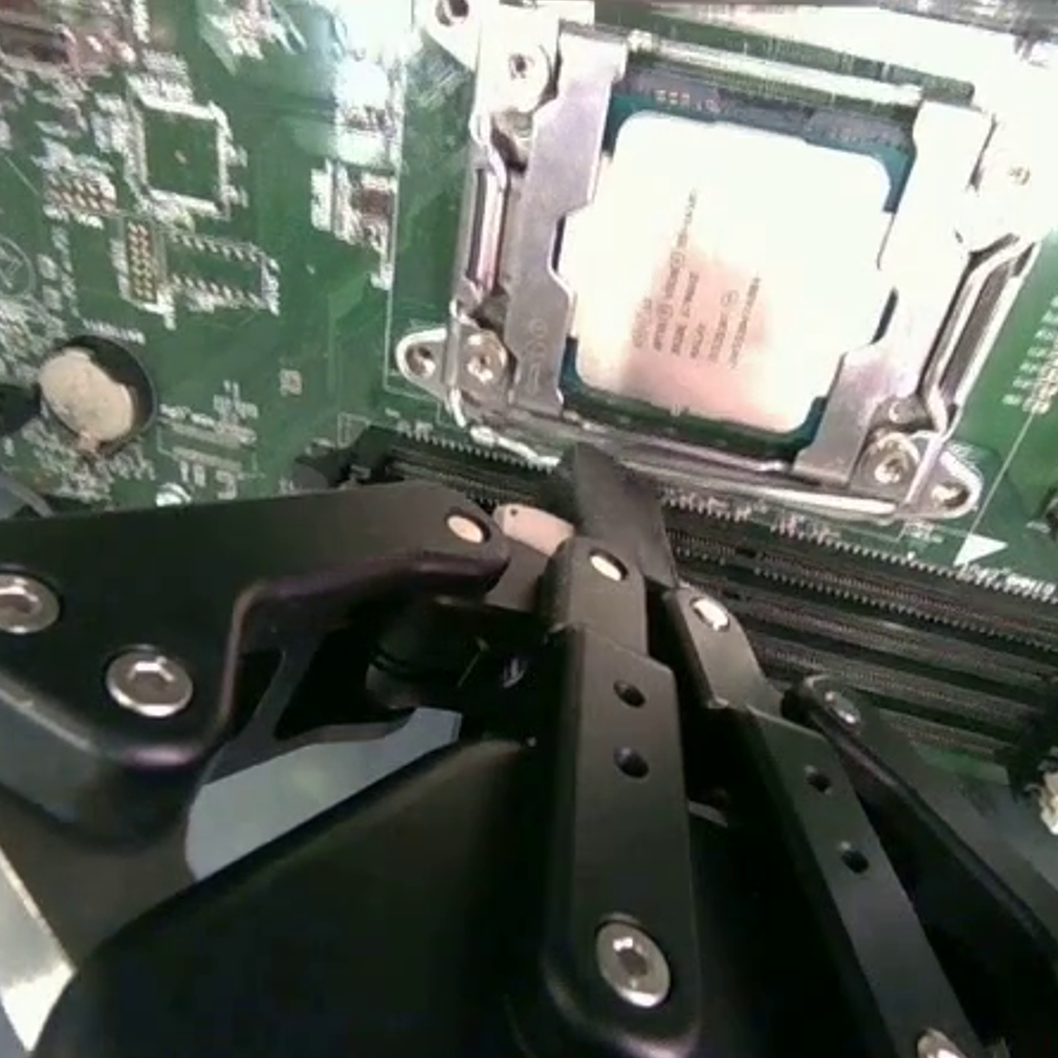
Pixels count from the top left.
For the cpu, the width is 1.9 inches.
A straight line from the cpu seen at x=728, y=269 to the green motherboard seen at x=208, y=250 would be 3.7 inches long.
